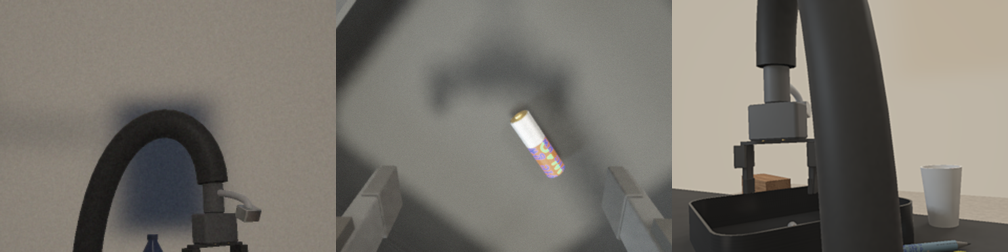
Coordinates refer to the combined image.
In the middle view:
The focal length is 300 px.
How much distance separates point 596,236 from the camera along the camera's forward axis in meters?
0.25

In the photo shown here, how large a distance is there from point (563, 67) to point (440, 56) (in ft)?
0.26

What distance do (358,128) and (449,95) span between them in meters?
0.07

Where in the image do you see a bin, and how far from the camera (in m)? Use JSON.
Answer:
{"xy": [463, 103], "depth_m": 0.202}

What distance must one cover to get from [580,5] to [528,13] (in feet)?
0.10

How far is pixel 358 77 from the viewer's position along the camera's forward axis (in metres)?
0.19

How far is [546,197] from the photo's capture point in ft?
0.77

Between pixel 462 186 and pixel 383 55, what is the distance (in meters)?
0.11

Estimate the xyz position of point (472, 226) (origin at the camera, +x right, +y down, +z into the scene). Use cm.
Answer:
(-2.6, 8.2, 24.6)

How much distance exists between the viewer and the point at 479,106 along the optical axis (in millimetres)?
203

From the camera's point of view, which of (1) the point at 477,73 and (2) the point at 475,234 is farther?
(2) the point at 475,234

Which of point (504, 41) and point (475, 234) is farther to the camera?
point (475, 234)

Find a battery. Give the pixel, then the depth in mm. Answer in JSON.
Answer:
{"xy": [537, 143], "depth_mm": 199}

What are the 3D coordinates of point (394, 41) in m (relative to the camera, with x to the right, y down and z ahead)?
(-0.067, -0.052, 0.185)

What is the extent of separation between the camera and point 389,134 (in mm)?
211

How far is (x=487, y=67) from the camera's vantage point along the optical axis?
0.632 ft

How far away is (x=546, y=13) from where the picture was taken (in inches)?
7.08

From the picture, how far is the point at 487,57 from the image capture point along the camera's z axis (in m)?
0.19
